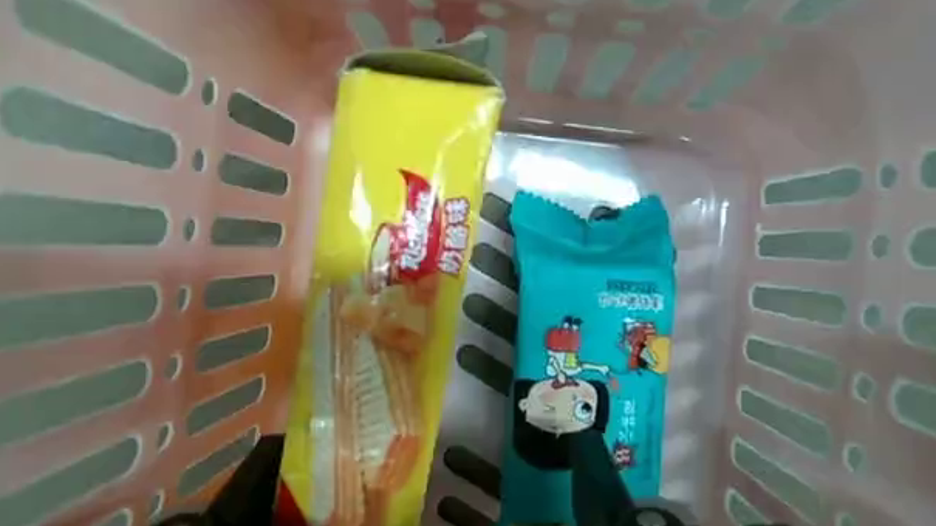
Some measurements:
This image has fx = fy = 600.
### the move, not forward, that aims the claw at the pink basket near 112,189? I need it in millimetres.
Adjust 60 mm left and 68 mm up.

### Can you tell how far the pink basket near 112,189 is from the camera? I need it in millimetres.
The camera is 114 mm from the pink basket near 112,189.

